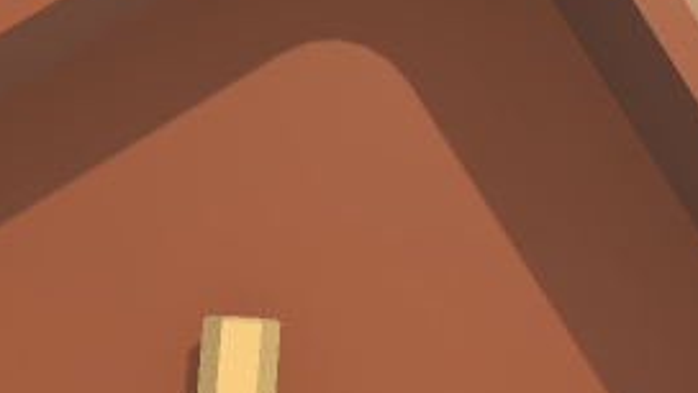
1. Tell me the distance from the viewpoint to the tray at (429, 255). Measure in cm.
~12.0 cm.
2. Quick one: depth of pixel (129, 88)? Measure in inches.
~4.7 in.
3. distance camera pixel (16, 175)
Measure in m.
~0.118 m.
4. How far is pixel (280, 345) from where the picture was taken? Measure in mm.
~118 mm.
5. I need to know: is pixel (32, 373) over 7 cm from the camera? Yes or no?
Yes.
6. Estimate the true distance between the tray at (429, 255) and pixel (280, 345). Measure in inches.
~0.6 in.
